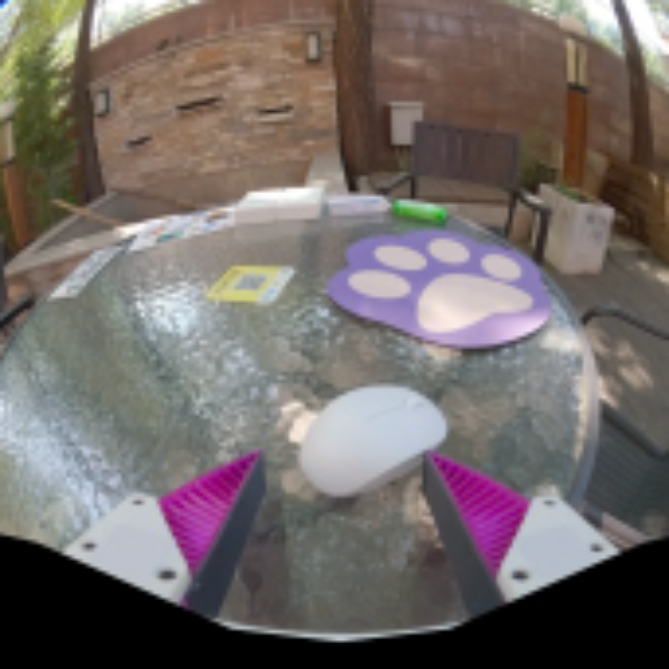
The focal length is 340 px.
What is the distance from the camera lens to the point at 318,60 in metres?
2.317

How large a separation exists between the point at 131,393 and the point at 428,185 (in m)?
2.898

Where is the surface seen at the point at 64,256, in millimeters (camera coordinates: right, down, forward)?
(-1588, -452, 1486)

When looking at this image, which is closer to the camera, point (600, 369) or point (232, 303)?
point (232, 303)

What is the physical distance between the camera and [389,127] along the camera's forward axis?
2.886 meters

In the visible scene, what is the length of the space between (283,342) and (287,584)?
0.208 metres

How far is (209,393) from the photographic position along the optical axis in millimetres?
263

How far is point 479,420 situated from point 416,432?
6.4 cm

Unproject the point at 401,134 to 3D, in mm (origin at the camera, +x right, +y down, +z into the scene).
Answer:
(628, -1906, 2832)

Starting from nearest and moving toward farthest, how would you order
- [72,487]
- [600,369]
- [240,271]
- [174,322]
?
[72,487] → [174,322] → [240,271] → [600,369]

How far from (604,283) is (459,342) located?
7.678 ft

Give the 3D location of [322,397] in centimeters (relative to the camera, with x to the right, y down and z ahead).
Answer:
(-0.9, 4.7, 25.6)

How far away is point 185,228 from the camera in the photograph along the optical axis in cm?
59.0

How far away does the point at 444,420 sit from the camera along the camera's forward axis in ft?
0.681

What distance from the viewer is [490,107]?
8.802ft

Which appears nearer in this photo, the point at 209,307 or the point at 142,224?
the point at 209,307

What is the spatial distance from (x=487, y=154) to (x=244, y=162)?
2.434 meters

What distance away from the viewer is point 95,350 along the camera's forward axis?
0.317 meters

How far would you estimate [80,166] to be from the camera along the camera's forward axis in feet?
8.322

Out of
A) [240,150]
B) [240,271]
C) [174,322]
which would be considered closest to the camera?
[174,322]

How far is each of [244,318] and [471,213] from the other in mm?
2345

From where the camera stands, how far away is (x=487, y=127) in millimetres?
2819

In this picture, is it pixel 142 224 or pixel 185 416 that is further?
pixel 142 224
